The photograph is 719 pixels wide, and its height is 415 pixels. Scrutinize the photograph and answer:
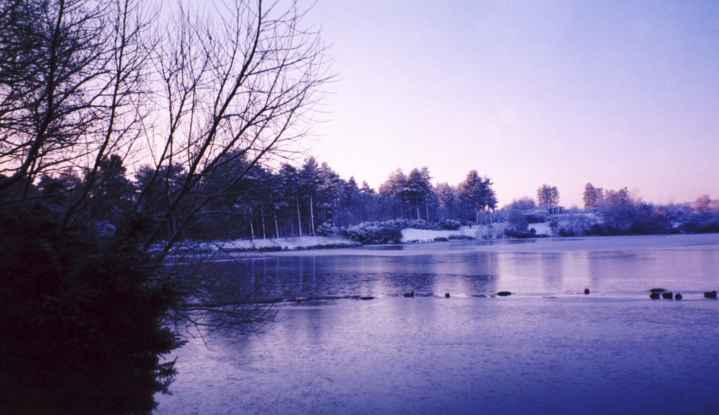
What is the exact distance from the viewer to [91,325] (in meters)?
3.48

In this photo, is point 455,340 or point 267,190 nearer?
point 267,190

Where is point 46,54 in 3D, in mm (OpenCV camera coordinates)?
(-2690, -1316, 3840)

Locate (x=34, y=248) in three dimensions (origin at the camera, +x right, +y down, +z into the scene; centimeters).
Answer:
(-242, 30, 332)

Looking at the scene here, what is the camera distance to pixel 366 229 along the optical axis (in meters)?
60.1

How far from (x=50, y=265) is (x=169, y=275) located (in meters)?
0.92

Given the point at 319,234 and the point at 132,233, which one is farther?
the point at 319,234

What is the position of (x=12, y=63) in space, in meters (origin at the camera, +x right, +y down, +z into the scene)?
(-2.71, -1.12, 3.48)

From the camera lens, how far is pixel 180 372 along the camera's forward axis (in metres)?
8.14

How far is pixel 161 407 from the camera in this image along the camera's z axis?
6.52 meters

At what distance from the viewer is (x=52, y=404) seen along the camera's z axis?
3.33 metres

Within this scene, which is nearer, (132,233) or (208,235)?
(132,233)

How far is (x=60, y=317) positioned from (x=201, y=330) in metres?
8.75

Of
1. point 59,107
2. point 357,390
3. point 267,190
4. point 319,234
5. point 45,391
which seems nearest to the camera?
point 45,391

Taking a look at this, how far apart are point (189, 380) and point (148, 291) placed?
4724 mm

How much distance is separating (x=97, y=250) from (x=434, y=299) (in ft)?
41.6

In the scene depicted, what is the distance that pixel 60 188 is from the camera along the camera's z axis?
4082mm

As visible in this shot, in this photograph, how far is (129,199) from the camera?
491cm

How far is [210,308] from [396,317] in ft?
26.6

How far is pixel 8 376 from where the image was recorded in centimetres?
312

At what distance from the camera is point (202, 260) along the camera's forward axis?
519cm

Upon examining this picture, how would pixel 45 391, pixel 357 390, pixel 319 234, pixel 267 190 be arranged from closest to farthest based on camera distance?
pixel 45 391 < pixel 267 190 < pixel 357 390 < pixel 319 234

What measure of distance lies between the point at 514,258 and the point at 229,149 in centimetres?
2906
